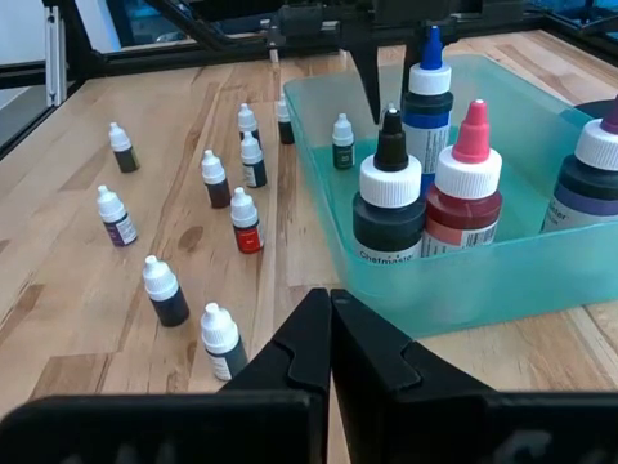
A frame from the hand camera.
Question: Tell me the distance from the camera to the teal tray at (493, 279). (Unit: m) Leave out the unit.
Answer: 0.207

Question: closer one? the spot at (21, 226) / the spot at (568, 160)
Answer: spot at (568, 160)

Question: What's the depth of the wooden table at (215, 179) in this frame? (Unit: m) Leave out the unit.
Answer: 0.330

